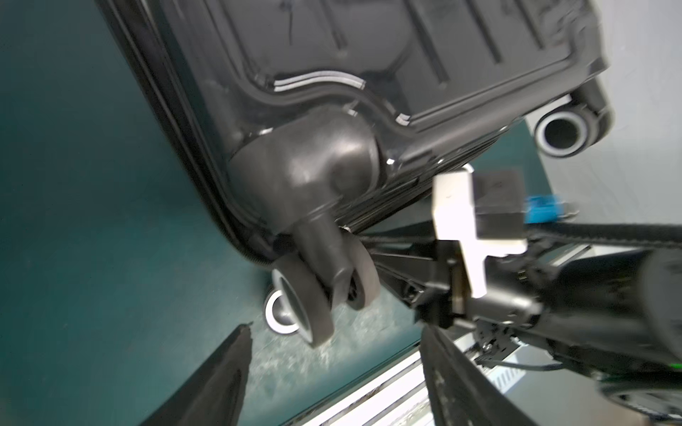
<question>Sideways move to line up with the caster wheel at (280, 321), please.
A: right: 7.3 cm
B: left: 7.3 cm</question>
<answer>B</answer>
<question>Sideways move to line up with the suitcase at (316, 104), please. [centimeters]</question>
<answer>Left: 1.2 cm.</answer>
<question>In the gripper's frame of reference, is the suitcase up or down from the jaws' axis, and how much?
A: down: 7.8 cm
B: up: 7.8 cm</question>
<answer>B</answer>
<question>What is the forward (approach-axis) distance from the jaw tips to the caster wheel at (280, 321)?
A: 7.7 cm
B: 26.5 cm
C: 14.3 cm</question>
<answer>C</answer>
